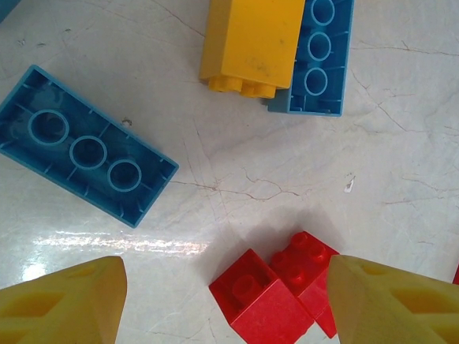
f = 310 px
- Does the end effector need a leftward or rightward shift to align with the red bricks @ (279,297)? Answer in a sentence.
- With respect to the fingers, the red bricks @ (279,297) is located on the right.
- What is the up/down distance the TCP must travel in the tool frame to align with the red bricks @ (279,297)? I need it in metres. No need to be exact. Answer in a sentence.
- In the tool frame, the up-or-down offset from the tool line to the red bricks @ (279,297) is 0.05m down.
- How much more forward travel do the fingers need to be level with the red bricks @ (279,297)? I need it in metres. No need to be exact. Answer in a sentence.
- Moving straight along its axis, the tool tip reaches the level of the red bricks @ (279,297) after 0.03m.
